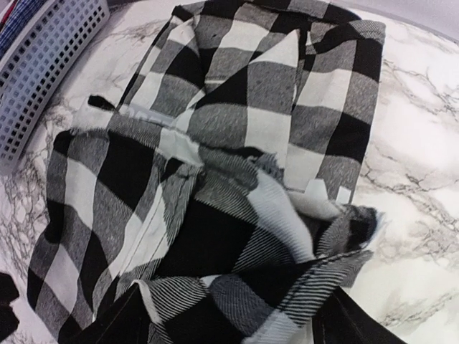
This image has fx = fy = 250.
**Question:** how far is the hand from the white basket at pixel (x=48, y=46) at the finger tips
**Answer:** approx 31.1 cm

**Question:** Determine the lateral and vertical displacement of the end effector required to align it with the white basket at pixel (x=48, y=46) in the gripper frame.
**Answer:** The gripper should go 20.6 cm left and 12.5 cm up.

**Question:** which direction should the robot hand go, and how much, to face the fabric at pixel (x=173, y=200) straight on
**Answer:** Translate 2.5 cm left and 2.3 cm up.

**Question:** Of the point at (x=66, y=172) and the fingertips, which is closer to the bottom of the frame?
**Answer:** The fingertips are nearer the bottom of the frame than the point at (x=66, y=172).

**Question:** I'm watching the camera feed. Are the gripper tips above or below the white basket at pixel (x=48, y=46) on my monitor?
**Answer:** In the image, the gripper tips are below the white basket at pixel (x=48, y=46).

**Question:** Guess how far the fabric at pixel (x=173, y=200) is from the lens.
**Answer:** The depth is 11.7 cm.

